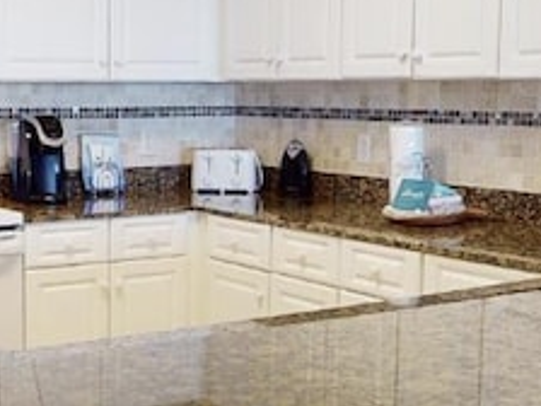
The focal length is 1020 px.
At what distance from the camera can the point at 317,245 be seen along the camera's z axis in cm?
345

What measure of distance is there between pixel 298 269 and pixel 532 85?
983mm

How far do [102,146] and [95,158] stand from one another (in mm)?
59

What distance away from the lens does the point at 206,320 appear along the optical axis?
3.96 metres

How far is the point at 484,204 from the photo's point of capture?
3.66 metres

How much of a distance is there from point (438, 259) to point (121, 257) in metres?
1.27

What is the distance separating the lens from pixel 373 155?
4.10 meters

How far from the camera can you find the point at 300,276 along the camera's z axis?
3.52m

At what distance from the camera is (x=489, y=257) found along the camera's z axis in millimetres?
2878

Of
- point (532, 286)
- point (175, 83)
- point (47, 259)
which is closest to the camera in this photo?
point (532, 286)

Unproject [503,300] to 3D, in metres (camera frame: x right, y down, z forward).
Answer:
(0.36, 0.15, 1.62)

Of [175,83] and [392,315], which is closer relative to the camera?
[392,315]

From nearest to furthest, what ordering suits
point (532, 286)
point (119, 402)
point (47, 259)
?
point (119, 402) < point (532, 286) < point (47, 259)

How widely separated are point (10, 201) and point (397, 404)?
3.15 metres

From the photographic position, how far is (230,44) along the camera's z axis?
4.22 meters

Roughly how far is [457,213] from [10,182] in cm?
179

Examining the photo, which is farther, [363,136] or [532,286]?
[363,136]

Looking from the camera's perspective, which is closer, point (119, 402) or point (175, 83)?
point (119, 402)

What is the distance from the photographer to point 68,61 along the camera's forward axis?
154 inches

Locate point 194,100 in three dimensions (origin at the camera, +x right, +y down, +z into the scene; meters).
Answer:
(-0.35, -0.46, 4.62)

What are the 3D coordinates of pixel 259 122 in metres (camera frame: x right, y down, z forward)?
(-0.05, -0.37, 4.67)

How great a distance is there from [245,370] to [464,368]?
25cm

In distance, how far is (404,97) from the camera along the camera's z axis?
3969 mm
